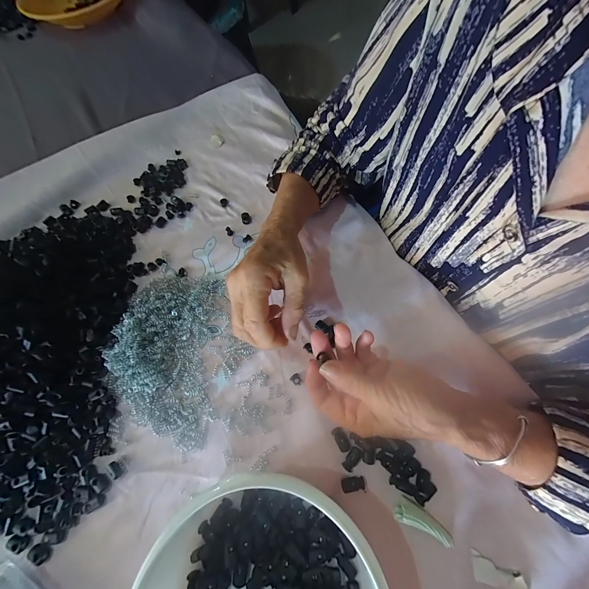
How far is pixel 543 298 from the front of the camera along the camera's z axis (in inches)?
7.71

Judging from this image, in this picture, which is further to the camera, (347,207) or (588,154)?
(347,207)

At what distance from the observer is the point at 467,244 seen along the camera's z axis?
0.737ft

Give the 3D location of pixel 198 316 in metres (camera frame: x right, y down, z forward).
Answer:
(-0.111, 0.026, 0.295)

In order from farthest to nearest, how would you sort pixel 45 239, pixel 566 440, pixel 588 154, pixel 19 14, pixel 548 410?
pixel 19 14, pixel 45 239, pixel 548 410, pixel 566 440, pixel 588 154

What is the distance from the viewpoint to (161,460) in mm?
247

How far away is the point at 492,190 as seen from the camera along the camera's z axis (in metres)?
0.183

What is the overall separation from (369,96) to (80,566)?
49.5cm

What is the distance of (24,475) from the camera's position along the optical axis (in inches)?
9.34

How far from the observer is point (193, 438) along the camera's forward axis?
0.819 ft

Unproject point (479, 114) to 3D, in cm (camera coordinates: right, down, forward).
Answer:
(13.2, -12.9, 18.0)

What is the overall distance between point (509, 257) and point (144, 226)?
0.409m

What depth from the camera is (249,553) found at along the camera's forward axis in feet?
0.676

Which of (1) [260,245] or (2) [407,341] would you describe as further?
(2) [407,341]

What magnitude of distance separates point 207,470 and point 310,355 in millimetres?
146

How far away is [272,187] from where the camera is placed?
34.1 centimetres

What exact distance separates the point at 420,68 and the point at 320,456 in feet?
1.115

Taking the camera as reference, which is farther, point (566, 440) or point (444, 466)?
point (444, 466)

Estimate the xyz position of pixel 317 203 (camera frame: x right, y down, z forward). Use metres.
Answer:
(0.027, -0.110, 0.304)

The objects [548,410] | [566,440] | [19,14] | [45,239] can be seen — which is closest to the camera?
[566,440]

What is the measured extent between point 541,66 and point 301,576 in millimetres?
371

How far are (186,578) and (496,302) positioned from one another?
357 mm

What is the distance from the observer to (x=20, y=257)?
0.938ft
